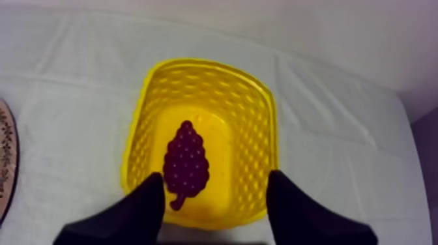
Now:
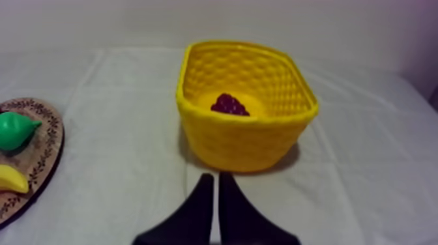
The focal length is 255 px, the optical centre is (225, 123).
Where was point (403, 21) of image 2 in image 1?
[423, 45]
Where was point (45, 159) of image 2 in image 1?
[3, 183]
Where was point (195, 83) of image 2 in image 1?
[157, 100]
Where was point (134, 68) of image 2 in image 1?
[98, 50]
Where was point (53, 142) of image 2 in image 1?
[9, 161]
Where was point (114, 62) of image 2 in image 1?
[78, 38]
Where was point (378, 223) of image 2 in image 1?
out of view
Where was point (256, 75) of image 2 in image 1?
[231, 99]
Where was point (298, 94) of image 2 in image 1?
[266, 157]
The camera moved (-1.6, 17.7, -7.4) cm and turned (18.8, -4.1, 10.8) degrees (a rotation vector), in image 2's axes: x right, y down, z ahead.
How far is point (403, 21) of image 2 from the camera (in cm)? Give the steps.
Same point in image 1: (423, 45)
Lens distortion: too large to triangulate
Depth ~ 60.3 cm
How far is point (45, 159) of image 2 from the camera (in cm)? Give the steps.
Same point in image 1: (3, 183)
Lens distortion: too large to triangulate
Depth ~ 30.4 cm
